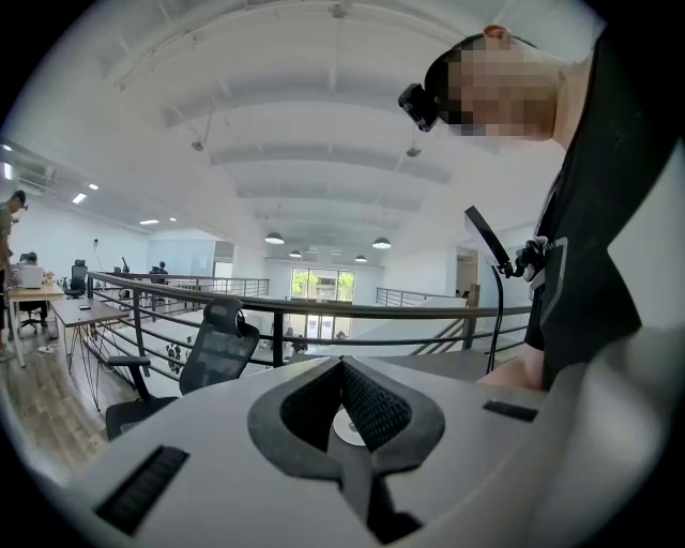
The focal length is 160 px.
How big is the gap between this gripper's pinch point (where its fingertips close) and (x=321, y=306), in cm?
84.0

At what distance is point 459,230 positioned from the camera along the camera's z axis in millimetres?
3065

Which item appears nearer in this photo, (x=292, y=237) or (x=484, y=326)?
(x=484, y=326)

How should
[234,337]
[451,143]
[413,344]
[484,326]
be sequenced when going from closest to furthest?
[234,337] → [413,344] → [451,143] → [484,326]

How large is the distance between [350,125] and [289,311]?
3.169 m

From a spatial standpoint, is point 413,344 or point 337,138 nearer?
point 413,344

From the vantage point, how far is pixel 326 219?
571.0 centimetres

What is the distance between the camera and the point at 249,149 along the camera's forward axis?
106.92 inches

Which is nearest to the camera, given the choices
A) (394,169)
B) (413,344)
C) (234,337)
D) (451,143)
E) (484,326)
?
(234,337)

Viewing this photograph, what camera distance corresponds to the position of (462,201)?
2891 mm

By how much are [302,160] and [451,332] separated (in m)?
4.601

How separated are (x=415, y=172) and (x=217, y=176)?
4861 mm

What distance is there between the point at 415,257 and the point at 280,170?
4.666 meters

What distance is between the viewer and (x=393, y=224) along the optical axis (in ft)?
19.132

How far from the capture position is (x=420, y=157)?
272.7 cm

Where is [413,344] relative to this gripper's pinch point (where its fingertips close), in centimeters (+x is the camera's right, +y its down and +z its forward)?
(49.7, 42.3, 93.6)

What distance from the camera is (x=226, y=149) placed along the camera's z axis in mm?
2558

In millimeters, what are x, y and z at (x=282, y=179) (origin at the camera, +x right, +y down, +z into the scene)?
(-1633, -2660, 3872)

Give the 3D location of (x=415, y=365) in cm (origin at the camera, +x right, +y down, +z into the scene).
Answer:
(41.1, 49.5, 79.6)

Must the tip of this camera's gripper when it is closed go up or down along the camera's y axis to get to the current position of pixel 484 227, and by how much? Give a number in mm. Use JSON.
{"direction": "up", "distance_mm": 177}

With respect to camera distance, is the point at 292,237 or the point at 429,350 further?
the point at 292,237

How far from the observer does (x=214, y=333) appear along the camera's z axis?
2.405ft

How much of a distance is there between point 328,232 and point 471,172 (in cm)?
494.2

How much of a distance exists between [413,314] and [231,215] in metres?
5.368

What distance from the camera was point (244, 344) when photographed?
661mm

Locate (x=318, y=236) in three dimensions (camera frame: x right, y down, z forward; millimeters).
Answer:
(-937, -1617, 6234)

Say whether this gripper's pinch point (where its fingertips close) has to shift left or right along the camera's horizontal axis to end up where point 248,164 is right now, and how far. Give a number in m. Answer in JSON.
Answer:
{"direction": "left", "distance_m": 2.266}
